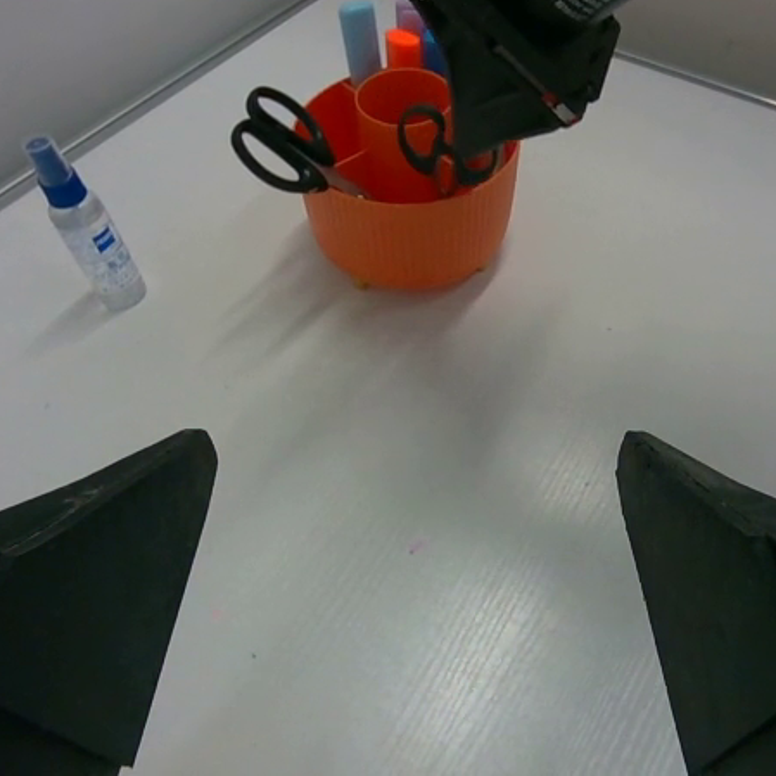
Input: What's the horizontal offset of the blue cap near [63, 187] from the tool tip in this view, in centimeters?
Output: From here, 21.5 cm left.
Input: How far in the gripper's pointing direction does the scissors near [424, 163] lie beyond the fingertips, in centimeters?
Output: 27.1 cm in the pointing direction.
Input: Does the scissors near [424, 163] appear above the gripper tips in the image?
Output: Yes.
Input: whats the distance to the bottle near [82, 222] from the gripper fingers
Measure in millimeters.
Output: Something like 354 mm.
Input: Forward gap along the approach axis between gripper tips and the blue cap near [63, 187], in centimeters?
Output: Roughly 25.1 cm.
